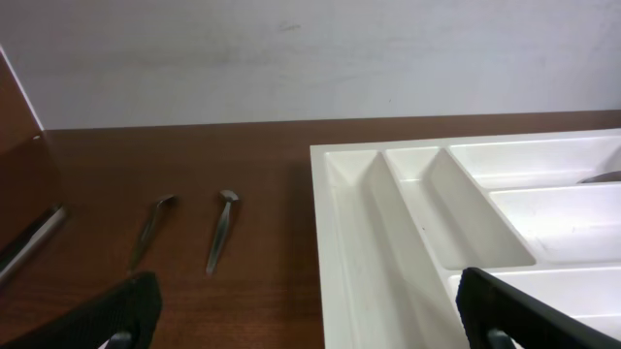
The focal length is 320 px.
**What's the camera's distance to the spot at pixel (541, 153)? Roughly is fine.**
16 inches

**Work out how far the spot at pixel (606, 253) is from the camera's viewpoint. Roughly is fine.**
12 inches

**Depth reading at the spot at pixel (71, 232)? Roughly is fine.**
15 inches

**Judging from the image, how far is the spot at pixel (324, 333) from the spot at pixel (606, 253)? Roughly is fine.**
12 inches

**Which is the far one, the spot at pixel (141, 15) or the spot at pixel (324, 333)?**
the spot at pixel (141, 15)

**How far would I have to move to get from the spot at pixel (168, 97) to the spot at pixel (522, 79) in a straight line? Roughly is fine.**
26 inches

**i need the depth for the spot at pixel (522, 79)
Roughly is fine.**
23 inches

